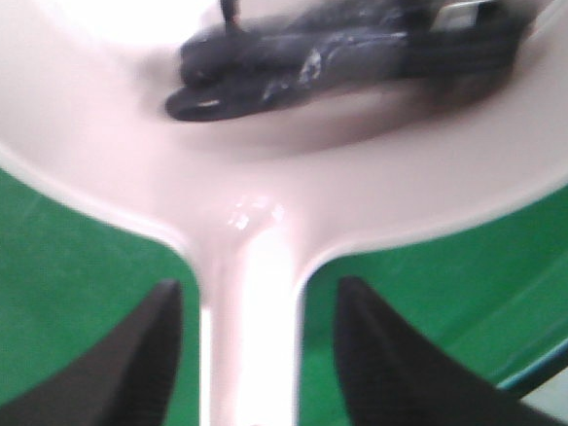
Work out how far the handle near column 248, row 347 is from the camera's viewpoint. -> 12.0 cm.
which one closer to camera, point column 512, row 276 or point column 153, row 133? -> Point column 153, row 133.
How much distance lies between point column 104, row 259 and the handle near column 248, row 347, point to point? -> 10.5 cm.
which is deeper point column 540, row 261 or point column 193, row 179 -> Point column 540, row 261.
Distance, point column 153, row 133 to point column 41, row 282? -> 9.7 cm.
